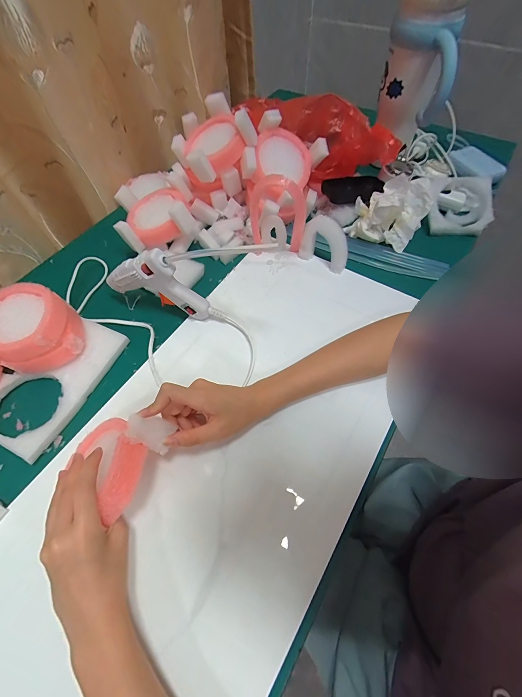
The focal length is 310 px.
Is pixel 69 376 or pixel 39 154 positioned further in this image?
pixel 39 154

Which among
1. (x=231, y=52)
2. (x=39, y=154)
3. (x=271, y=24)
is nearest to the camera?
(x=39, y=154)

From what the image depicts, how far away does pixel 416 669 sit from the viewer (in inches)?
13.41

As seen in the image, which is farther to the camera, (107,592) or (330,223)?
(330,223)

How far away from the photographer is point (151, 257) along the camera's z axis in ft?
1.160

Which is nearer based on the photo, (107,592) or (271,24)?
(107,592)

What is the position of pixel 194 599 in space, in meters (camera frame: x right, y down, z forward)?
(-0.060, 0.226, 0.276)

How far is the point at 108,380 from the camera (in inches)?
15.81

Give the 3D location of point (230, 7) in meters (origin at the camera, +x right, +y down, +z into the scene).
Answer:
(-0.062, -0.700, 0.629)

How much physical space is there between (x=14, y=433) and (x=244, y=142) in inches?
19.63

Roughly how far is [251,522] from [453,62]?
0.700 m

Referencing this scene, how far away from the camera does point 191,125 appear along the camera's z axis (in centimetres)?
49.6

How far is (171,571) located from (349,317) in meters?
0.360

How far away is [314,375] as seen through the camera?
34.4 centimetres

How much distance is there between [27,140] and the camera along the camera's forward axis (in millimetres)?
474

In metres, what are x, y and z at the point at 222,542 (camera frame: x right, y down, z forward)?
(-0.038, 0.188, 0.299)

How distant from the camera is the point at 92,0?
47.9 cm

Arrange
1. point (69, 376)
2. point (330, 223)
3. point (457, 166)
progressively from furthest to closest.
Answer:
point (457, 166) > point (330, 223) > point (69, 376)

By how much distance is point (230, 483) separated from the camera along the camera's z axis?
0.326m

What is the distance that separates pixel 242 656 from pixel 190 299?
0.365 m

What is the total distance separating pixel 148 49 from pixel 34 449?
0.701 meters

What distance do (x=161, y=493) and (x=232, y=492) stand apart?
0.238 ft

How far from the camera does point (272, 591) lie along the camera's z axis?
0.282m
